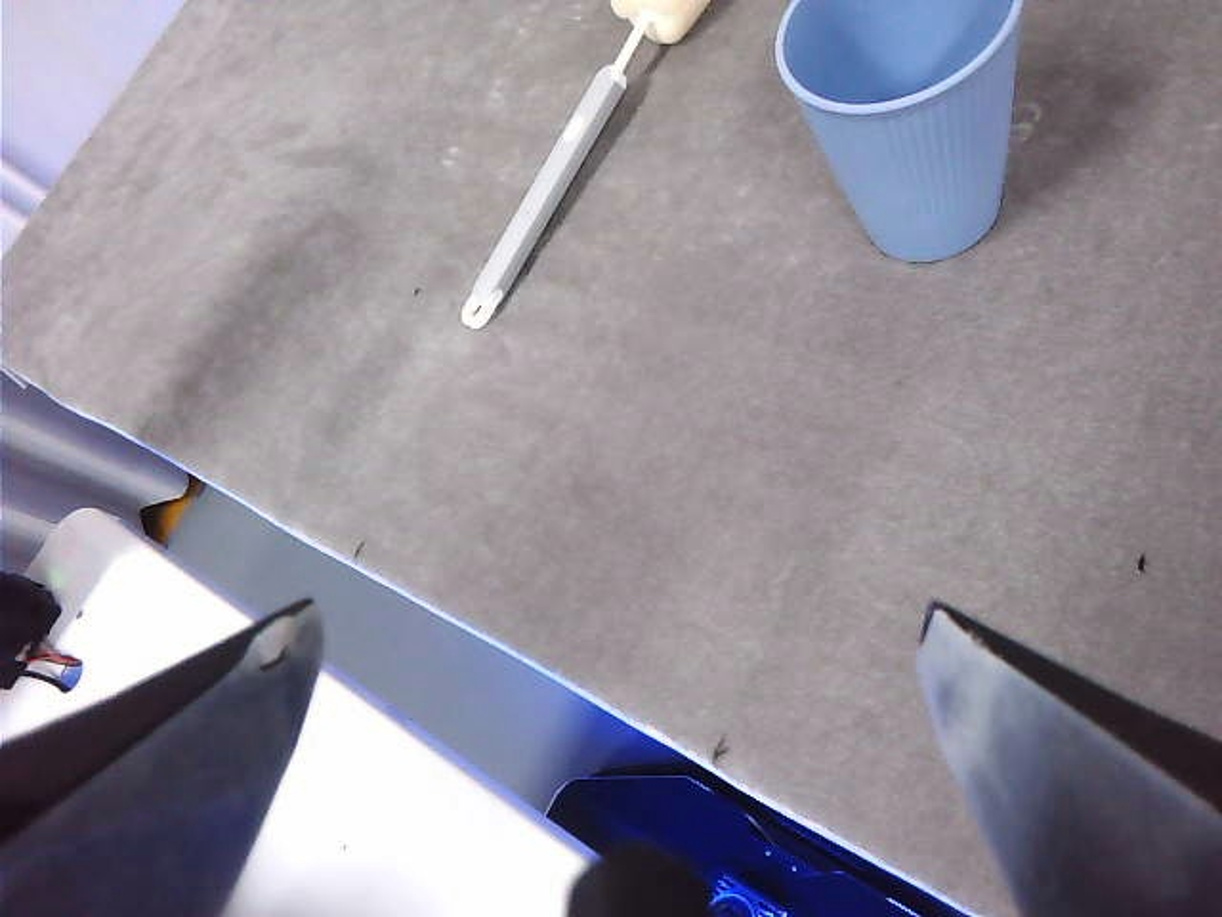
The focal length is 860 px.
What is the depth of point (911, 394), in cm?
35.0
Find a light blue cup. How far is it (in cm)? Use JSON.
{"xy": [936, 153], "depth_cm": 30.0}
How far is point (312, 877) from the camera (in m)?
0.380
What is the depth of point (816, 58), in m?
0.322
